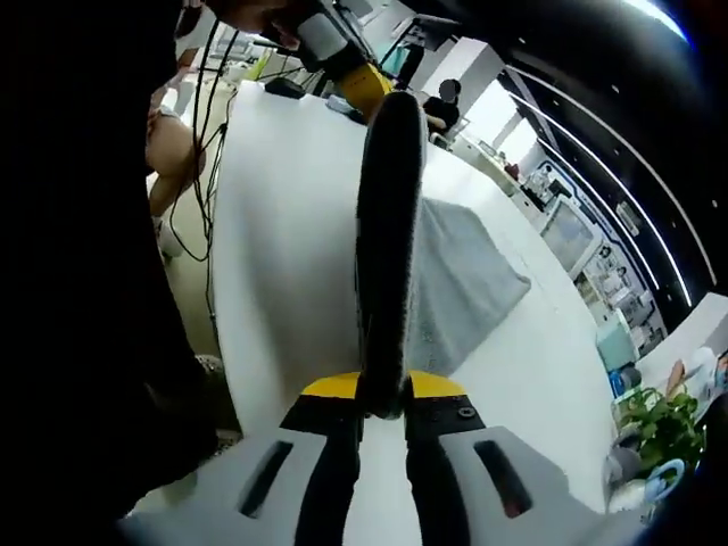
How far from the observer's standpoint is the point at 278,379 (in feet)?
0.349

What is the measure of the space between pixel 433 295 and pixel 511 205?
94.1 centimetres

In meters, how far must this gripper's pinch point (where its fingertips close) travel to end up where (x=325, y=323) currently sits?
0.050

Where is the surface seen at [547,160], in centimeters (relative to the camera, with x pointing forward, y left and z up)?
(485.7, -457.7, 278.8)

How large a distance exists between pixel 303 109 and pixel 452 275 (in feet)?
1.355

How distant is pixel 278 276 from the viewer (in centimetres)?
14.6

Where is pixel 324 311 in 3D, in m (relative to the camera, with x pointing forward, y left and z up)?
(0.149, 0.034, -0.030)

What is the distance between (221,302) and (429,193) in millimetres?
354

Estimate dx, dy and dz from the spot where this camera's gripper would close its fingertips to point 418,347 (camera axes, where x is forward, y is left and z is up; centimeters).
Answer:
(3.4, -1.7, -0.4)

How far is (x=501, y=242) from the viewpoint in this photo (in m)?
0.444

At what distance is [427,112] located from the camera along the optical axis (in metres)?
2.008

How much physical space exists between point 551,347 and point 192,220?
1409 mm

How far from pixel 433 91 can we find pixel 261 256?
4.669 metres

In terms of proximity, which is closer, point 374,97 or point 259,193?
point 374,97

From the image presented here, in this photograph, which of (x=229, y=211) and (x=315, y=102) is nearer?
(x=229, y=211)

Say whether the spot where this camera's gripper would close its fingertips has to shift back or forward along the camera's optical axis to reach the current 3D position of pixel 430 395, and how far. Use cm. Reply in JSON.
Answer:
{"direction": "back", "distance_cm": 4.8}

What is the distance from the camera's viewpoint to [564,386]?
9.80 inches

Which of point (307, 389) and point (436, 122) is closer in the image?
point (307, 389)

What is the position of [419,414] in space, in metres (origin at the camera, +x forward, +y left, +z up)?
(0.067, -0.014, -0.050)

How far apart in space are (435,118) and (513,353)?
7.338 feet

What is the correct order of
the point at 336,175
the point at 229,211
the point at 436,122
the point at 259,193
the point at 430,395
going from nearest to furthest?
the point at 430,395, the point at 229,211, the point at 259,193, the point at 336,175, the point at 436,122

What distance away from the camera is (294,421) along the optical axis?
0.062 metres

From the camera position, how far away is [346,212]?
229mm

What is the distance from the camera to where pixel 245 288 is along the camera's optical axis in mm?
128

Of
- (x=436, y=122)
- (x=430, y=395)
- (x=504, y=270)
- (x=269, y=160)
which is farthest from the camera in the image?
(x=436, y=122)

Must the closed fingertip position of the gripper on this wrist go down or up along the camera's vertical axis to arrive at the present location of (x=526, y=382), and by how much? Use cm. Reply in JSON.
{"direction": "down", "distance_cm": 7.7}

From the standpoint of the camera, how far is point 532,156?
16.203ft
